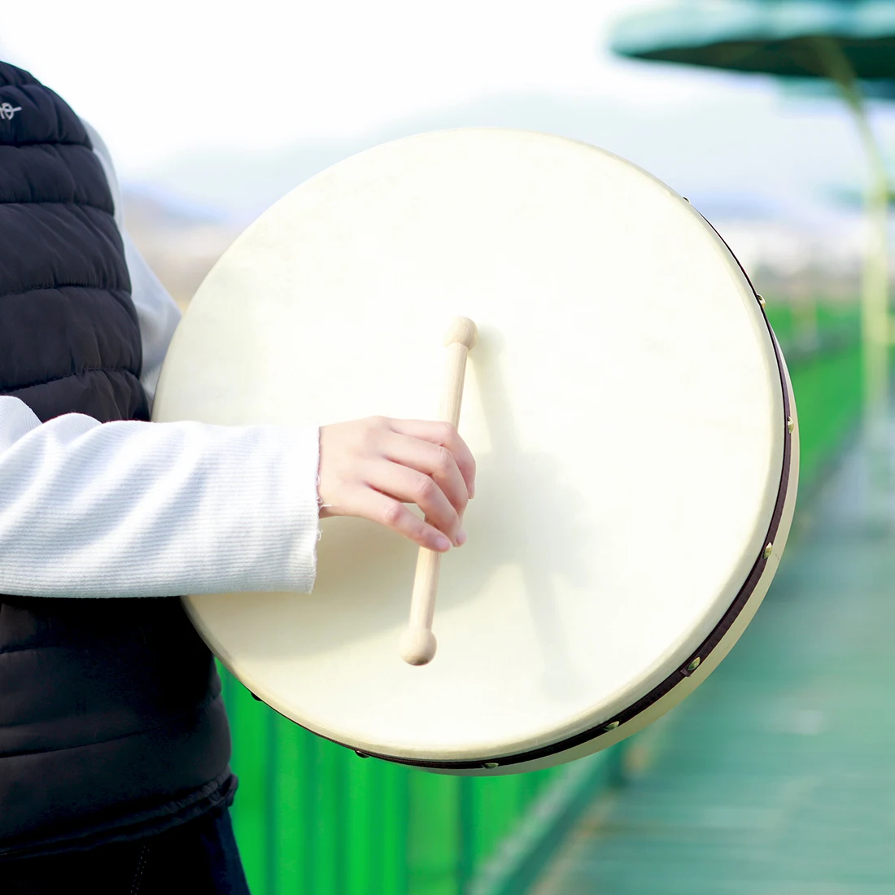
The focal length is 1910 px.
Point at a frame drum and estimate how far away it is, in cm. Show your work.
Position in the image: (544, 424)
Endpoints: (446, 133), (562, 760)
Size in the image = sqrt((562 - 446)^2 + (760 - 133)^2) = 638 px
Actual size ≈ 44.0 cm
Depth = focal length * actual size / size in the image = 1910 * 44.0 / 638 = 131.7 cm
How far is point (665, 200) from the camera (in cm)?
134.2
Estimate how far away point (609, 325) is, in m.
1.339
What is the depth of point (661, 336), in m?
1.327
